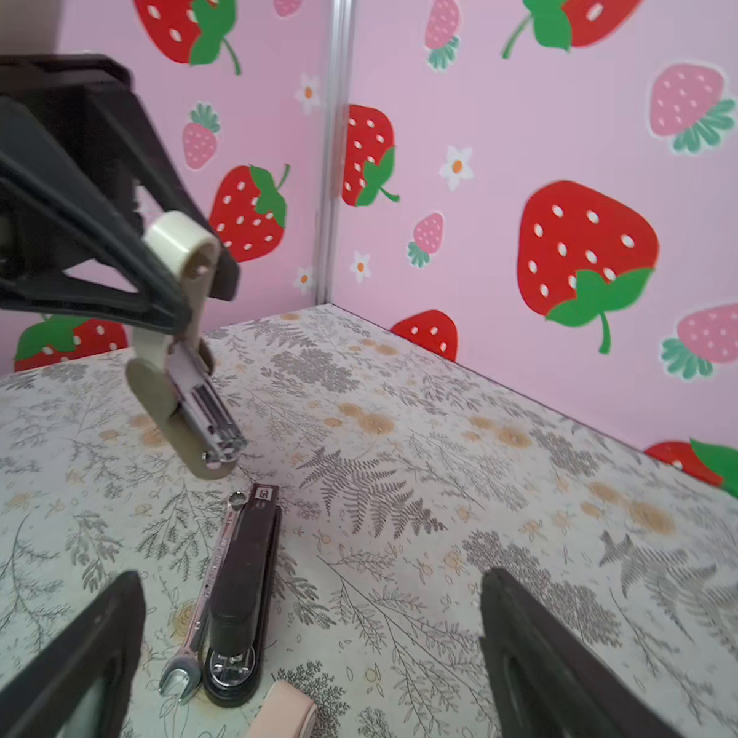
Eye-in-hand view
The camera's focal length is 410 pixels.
**Tell me how far into the scene the stapler at pixel (219, 670) sits, measured from the camera. (Unit: m)**
I'd say 0.263 metres.

**Operator question: is the stapler at pixel (219, 670) on the right of the gripper? True or false?**
false

